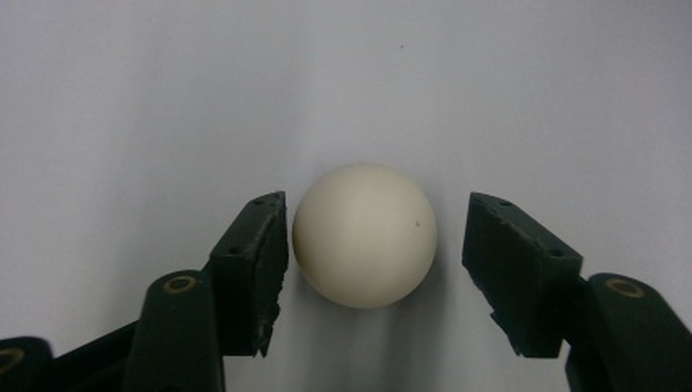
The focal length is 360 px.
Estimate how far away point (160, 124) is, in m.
0.139
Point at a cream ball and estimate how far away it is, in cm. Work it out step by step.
Pixel: (364, 236)
Edges: (292, 236), (436, 236)
Size in pixels = 436 - 292 = 144 px
Physical size ≈ 3.3 cm
Depth = focal length × physical size / size in pixels = 360 × 3.3 / 144 = 8.2 cm
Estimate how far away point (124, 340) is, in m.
0.061
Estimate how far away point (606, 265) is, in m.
0.117
